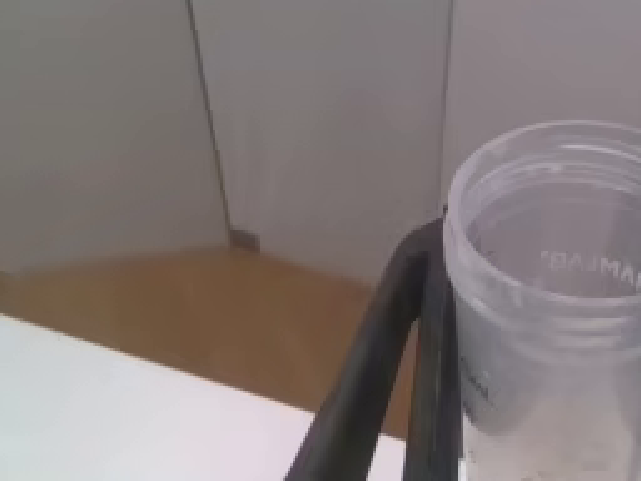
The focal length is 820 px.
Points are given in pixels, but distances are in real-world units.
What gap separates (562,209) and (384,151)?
1.171 m

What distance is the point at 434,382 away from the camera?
0.307 feet

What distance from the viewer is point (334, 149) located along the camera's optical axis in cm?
133.2

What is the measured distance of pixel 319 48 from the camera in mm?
1212

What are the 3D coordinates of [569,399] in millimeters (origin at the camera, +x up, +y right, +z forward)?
(-20, 32, 99)

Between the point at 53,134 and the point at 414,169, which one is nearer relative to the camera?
the point at 414,169

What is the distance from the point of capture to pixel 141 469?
1.473 ft

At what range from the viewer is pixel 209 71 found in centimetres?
134.9

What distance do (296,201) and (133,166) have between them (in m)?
0.272

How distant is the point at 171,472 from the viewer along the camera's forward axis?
447 millimetres

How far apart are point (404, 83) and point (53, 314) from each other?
762mm

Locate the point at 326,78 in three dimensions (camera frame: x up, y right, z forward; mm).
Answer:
(238, 15, 1244)

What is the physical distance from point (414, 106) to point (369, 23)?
5.21 inches

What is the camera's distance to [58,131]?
1.402 metres

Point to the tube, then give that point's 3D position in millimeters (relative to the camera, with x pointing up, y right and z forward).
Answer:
(574, 394), at (-19, 32, 98)

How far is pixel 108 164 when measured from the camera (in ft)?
4.769

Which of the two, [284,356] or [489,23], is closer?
[489,23]

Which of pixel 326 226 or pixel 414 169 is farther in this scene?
pixel 326 226
